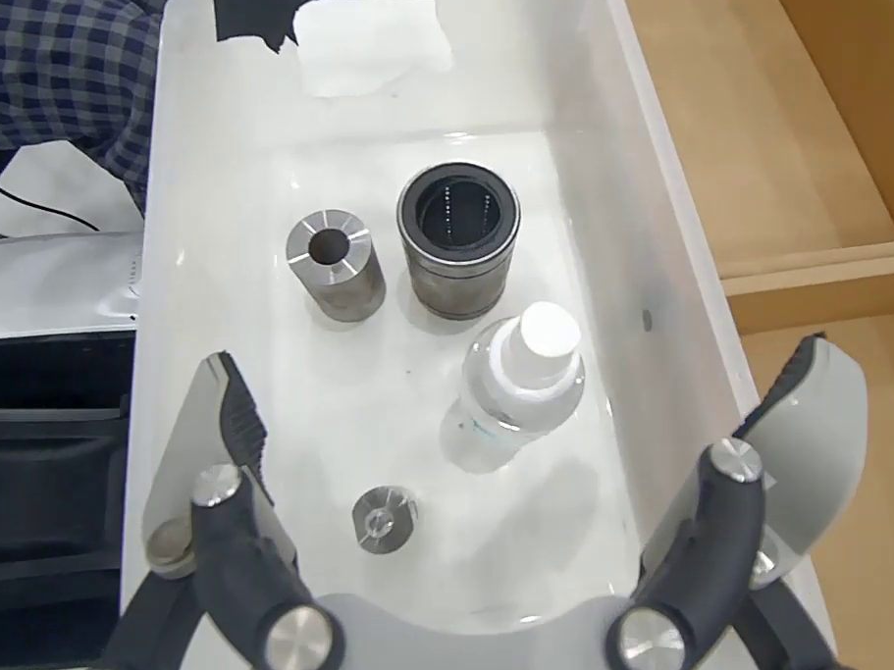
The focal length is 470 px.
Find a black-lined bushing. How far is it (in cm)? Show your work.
Pixel: (457, 213)
Edges: (434, 312), (471, 164)
Size in the image = sqrt((471 - 434)**2 + (312 - 164)**2) = 153 px
Real size ~ 7.4 cm
Distance = focal length * real size / size in the image = 470 * 7.4 / 153 = 22.7 cm
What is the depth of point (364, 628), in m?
0.060
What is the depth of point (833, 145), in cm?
30.4
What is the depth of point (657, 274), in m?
0.189
